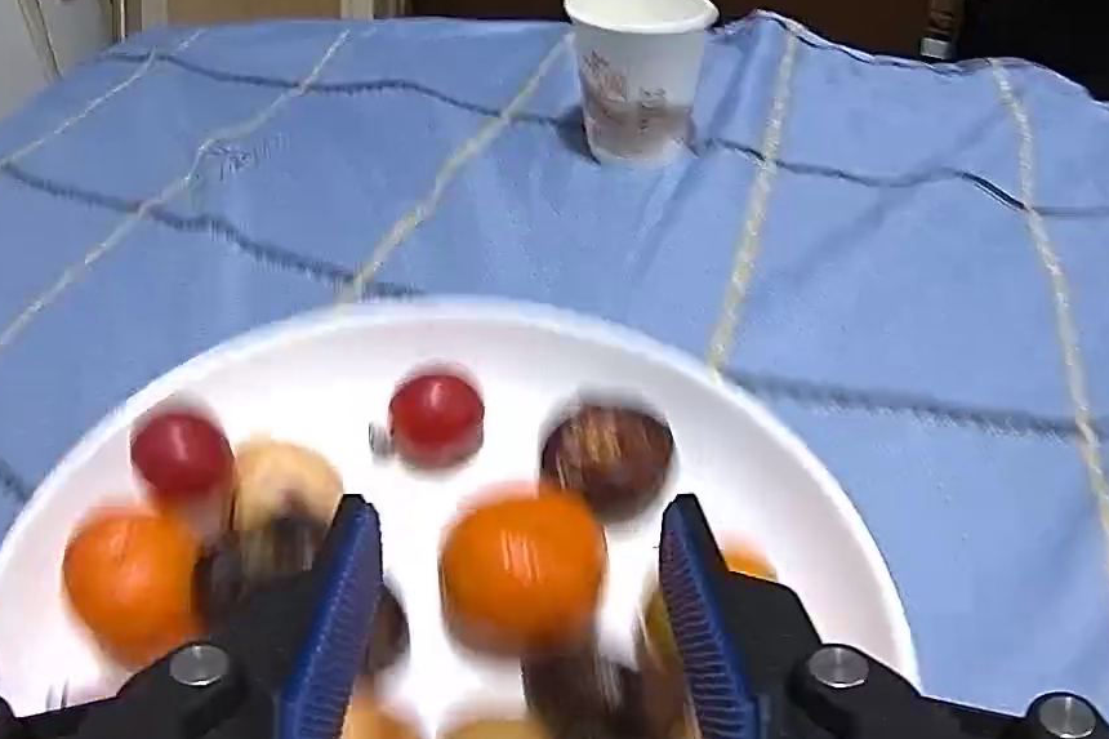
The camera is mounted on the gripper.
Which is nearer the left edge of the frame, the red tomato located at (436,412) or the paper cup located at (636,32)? The red tomato
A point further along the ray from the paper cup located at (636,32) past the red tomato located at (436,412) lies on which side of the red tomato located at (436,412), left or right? Left
